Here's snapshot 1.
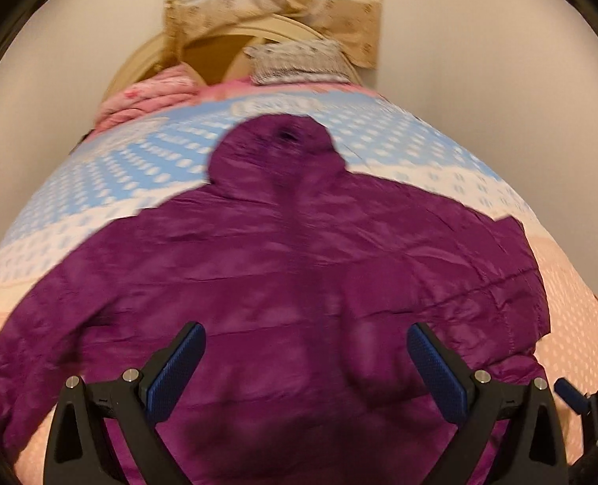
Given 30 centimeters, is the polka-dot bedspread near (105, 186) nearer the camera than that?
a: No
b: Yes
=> a
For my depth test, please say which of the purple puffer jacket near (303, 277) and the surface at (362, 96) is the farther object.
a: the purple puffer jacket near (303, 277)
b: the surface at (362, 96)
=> b
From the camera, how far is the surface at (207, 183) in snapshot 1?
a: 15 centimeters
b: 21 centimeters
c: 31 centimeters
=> c
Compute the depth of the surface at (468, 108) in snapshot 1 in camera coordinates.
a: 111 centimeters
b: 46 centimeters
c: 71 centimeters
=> a
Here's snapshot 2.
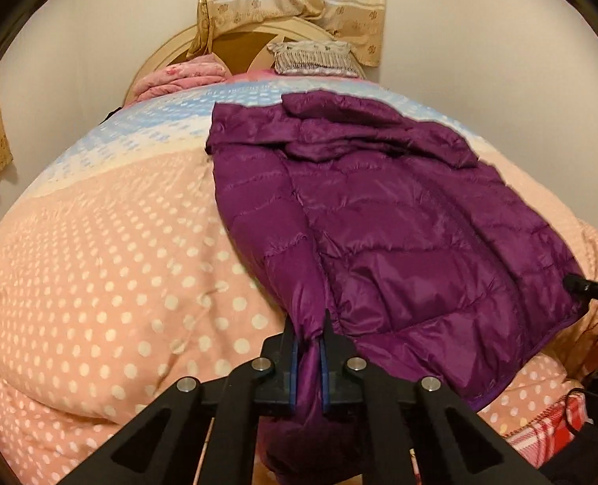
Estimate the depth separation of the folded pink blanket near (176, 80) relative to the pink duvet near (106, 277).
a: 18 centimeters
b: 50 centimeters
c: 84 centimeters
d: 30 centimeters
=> c
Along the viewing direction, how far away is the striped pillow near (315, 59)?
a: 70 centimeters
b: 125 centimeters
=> b
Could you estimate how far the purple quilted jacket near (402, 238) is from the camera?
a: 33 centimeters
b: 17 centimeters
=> b
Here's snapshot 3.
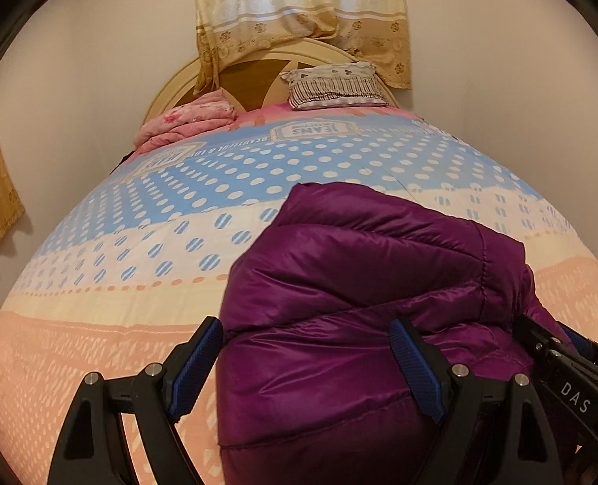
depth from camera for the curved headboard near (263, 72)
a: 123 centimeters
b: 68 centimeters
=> a
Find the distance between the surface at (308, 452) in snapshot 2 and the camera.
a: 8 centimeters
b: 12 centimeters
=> a
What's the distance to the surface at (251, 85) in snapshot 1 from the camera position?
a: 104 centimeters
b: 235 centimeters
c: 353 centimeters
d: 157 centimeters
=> a
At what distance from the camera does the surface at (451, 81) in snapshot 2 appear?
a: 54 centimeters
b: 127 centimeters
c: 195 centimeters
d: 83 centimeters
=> b
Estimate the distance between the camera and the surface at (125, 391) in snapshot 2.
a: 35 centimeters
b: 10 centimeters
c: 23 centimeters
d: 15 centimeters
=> b
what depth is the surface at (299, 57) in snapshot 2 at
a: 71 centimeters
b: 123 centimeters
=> b
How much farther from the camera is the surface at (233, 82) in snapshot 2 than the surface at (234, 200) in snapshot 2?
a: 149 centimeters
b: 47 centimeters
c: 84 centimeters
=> c
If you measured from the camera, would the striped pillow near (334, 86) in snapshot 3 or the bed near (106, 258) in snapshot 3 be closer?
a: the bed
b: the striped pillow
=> a
